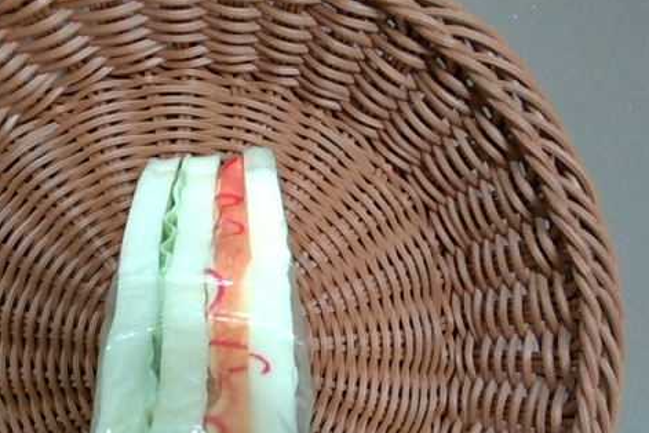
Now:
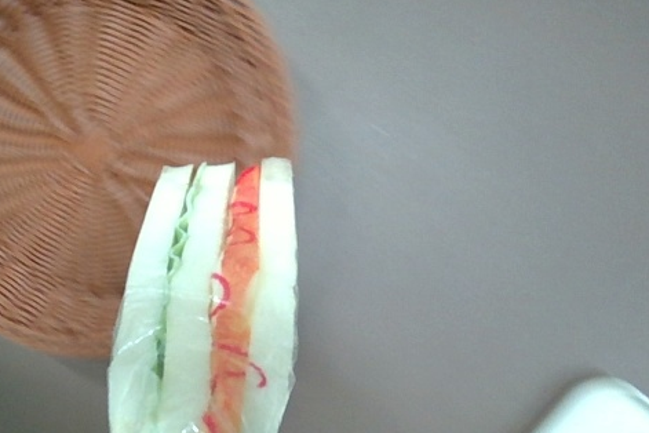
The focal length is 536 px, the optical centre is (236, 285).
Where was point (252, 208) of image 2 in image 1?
moved
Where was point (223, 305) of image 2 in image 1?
moved
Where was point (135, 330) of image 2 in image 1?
moved
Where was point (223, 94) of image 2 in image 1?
[439, 293]
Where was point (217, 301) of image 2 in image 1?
moved
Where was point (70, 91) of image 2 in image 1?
hidden
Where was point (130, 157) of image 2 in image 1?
hidden
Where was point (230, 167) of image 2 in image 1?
moved
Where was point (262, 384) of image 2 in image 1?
moved
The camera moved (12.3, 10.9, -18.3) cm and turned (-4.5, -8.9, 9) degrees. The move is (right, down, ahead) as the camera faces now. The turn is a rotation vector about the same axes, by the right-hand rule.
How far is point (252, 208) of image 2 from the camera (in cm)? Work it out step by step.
Match in image 1: it moved, so can't triangulate
Depth ≈ 18.2 cm
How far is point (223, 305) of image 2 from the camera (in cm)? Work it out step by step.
Match in image 1: it moved, so can't triangulate
Depth ≈ 15.5 cm
